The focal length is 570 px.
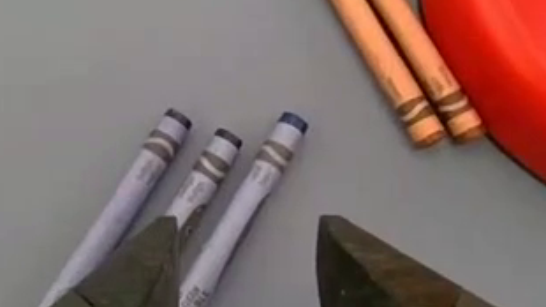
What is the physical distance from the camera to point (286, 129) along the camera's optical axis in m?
0.16

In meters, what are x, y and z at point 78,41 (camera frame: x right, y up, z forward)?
(-0.057, 0.033, 0.163)

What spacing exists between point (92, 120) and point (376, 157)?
0.266 ft

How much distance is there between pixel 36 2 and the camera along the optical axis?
0.17 metres

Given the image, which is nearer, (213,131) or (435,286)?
(435,286)

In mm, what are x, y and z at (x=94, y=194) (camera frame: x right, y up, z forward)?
(-49, -11, 153)

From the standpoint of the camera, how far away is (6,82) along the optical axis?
157mm

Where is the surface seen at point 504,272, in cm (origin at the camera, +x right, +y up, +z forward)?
(6.2, -3.2, 16.4)

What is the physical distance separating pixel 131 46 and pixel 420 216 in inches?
3.74

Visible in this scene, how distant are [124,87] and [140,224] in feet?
0.13

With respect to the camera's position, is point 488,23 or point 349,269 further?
point 488,23

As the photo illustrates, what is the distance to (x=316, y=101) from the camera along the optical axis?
0.555ft

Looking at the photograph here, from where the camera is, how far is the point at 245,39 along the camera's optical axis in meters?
0.17

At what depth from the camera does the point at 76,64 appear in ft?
0.53

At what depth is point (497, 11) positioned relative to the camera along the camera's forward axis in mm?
157

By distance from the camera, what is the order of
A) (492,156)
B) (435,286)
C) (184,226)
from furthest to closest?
1. (492,156)
2. (184,226)
3. (435,286)

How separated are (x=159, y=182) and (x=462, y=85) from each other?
0.295ft

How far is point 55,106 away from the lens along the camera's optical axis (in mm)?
158

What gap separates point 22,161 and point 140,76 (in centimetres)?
4.1

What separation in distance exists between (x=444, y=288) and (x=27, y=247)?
0.368 feet

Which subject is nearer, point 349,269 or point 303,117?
point 349,269

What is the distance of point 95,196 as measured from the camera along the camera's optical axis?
6.03 inches

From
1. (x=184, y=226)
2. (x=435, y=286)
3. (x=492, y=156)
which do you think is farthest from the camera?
(x=492, y=156)
